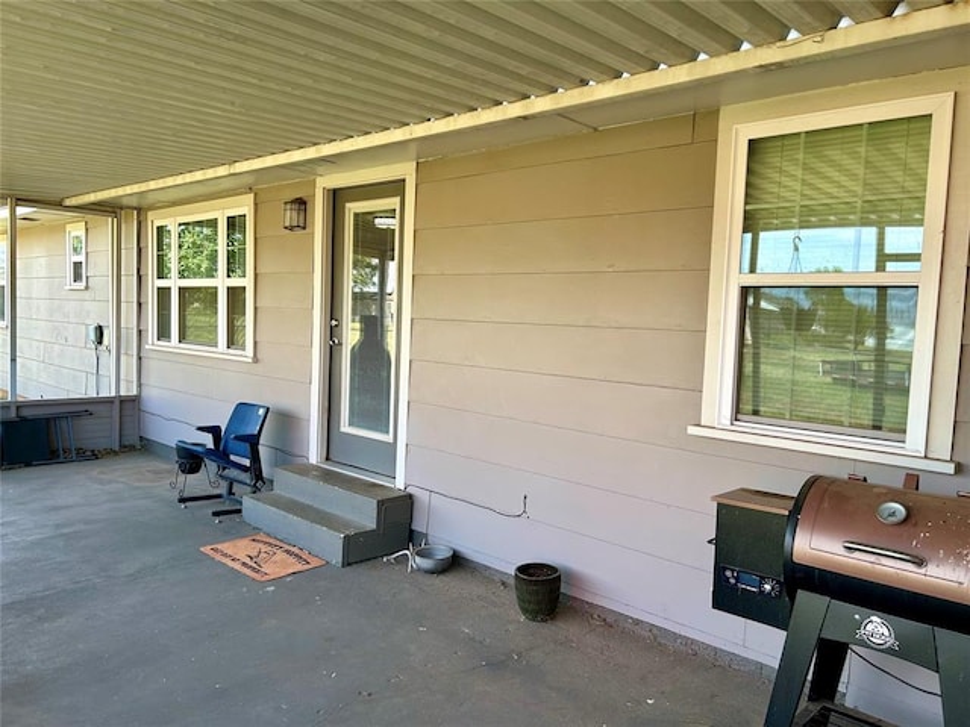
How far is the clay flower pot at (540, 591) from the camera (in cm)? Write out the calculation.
Edges: (537, 562), (537, 622)
Actual size ~ 28.2 cm
Size in pixels = 622 - 562 = 60 px
Focal length ~ 690 px
Depth = focal length * actual size / size in pixels = 690 * 28.2 / 60 = 324.3 cm
